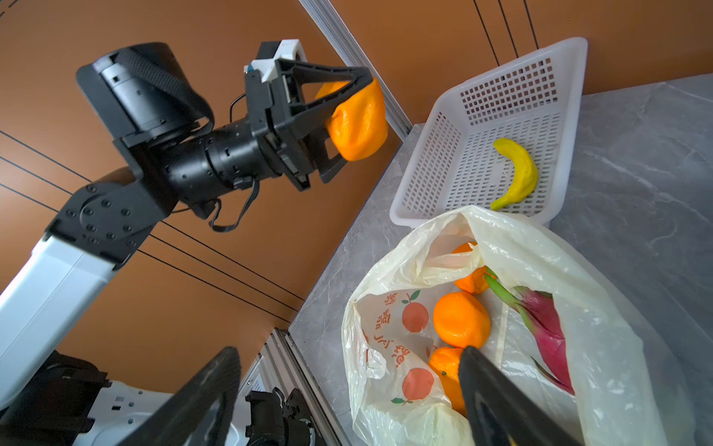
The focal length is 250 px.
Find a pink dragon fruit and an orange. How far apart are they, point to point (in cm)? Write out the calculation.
Pink dragon fruit: pixel (536, 307), depth ≈ 28.4 cm
Orange: pixel (461, 321), depth ≈ 34.8 cm
Offset across the image ≈ 6.8 cm
Depth offset = 34.8 − 28.4 = 6.4 cm
Total distance = √(offset across the image² + depth offset²) = √(6.8² + 6.4²) = 9.3 cm
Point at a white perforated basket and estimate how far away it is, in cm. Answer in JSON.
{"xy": [518, 103], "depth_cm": 51.7}
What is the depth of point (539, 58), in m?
0.453
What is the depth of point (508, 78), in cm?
50.1
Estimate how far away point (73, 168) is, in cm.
47.8
